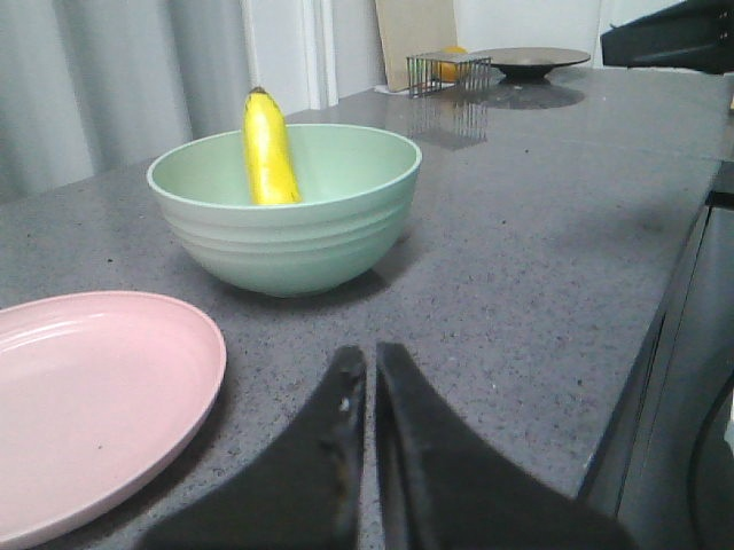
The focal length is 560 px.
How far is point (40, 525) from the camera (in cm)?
21.7
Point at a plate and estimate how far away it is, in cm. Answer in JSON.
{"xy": [110, 375], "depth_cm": 33.5}
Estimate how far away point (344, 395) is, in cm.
9.0
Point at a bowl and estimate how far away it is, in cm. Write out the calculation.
Position in the image: (312, 245)
Edge pixels: (168, 224), (412, 196)
Apparent size = √((412 − 168)² + (224 − 196)²) = 246 px
Physical size ≈ 16.1 cm
Depth = focal length × physical size ÷ apparent size = 560 × 16.1 ÷ 246 = 36.7 cm
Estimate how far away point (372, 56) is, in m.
1.04
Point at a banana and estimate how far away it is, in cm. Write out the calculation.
Position in the image: (273, 186)
Edge pixels: (243, 151), (287, 142)
Apparent size = √((287 − 243)² + (151 − 142)²) = 45 px
Physical size ≈ 3.8 cm
Depth = focal length × physical size ÷ apparent size = 560 × 3.8 ÷ 45 = 47.3 cm
